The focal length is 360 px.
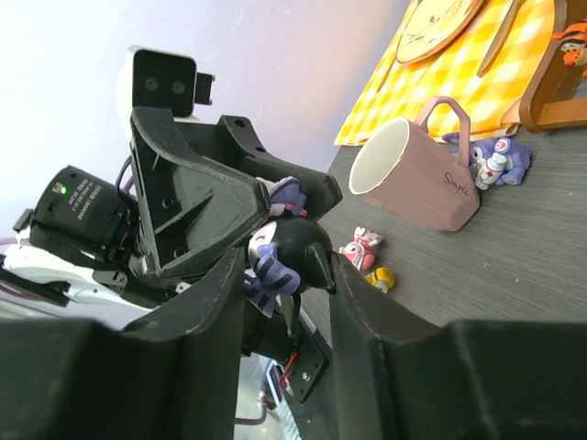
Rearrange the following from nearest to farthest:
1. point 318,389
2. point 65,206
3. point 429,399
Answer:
point 429,399, point 65,206, point 318,389

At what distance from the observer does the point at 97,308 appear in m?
0.71

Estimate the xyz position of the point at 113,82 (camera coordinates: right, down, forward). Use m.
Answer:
(-0.341, -0.257, 0.669)

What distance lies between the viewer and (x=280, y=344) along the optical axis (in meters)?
0.50

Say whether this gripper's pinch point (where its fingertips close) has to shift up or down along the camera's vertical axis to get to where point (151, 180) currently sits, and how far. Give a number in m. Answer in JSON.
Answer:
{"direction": "up", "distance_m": 0.040}

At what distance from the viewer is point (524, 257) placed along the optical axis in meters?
0.28

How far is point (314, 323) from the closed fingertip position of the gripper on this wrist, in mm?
402

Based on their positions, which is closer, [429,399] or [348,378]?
[429,399]

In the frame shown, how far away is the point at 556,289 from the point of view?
253mm

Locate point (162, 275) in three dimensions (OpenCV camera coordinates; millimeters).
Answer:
(-66, 28, 178)

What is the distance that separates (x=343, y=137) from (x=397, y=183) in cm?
44.9

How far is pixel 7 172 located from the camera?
647 millimetres

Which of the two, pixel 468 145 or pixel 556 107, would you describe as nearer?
pixel 556 107

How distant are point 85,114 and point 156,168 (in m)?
0.59

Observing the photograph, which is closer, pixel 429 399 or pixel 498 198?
pixel 429 399

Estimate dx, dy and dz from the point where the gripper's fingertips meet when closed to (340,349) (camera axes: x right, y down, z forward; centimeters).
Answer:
(1.6, 1.9, -4.7)

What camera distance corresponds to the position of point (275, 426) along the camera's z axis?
0.49 metres

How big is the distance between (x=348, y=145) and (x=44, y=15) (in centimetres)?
58.6

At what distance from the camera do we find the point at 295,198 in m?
0.16

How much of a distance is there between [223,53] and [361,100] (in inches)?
11.57

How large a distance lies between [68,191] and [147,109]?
0.09 metres

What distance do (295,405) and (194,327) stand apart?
1.481 feet

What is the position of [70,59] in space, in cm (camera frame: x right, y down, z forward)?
(-40.6, -29.0, 64.2)

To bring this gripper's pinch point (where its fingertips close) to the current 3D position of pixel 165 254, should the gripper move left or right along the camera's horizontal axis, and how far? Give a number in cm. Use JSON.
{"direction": "left", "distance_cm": 6.3}

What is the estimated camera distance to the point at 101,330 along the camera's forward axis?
0.04 meters

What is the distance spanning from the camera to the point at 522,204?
30.7 centimetres

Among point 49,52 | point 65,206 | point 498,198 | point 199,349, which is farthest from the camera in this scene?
point 49,52
